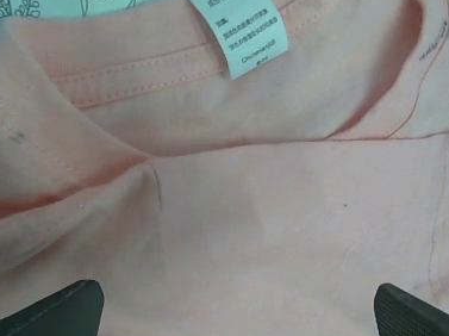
Would the hand remain short of the dusty pink t-shirt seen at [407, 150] following a 7 centimetres forward move along its axis? -> Yes
how far left or right do the fingers have to go to be in line with the dusty pink t-shirt
A rough figure will do. Say it as you would aloud. -> Right by eight centimetres
